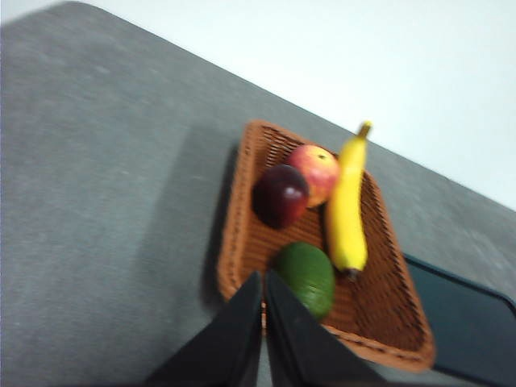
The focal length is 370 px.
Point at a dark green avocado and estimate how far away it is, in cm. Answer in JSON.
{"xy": [306, 276], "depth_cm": 29.9}
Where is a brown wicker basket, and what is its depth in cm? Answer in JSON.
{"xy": [243, 234], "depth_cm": 30.3}
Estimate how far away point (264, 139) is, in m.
0.471
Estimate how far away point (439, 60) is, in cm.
68.1
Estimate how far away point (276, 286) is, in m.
0.108
